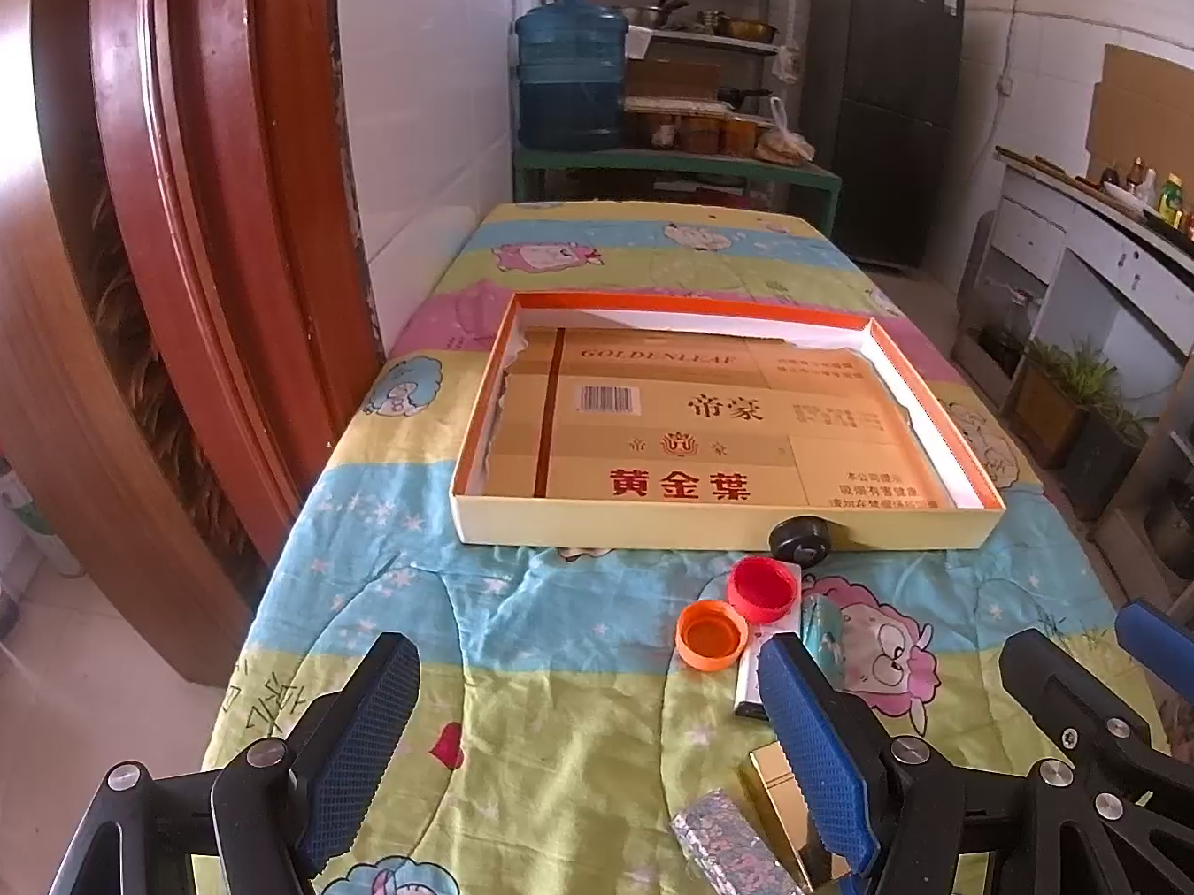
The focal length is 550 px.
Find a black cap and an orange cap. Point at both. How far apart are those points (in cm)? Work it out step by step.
Black cap: at (800, 541), depth ~ 24.0 cm
Orange cap: at (712, 634), depth ~ 22.5 cm
Gap in the image plane ~ 5.9 cm
Depth gap = 24.0 - 22.5 = 1.5 cm
Distance = sqrt(gap in the image plane**2 + depth gap**2) = sqrt(5.9**2 + 1.5**2) = 6.1 cm
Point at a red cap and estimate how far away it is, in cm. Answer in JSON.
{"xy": [763, 588], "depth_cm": 22.8}
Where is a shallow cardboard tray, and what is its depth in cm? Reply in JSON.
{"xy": [719, 528], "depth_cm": 25.2}
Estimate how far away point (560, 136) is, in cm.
109.9
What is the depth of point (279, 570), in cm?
24.9
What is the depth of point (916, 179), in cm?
180.3
